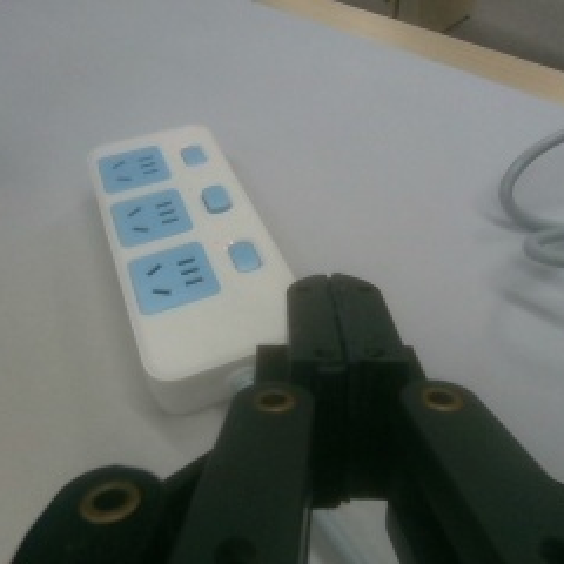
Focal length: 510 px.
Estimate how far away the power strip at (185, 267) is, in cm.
22.4
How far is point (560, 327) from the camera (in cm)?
23.9
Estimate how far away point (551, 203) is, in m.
0.296
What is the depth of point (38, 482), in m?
0.194
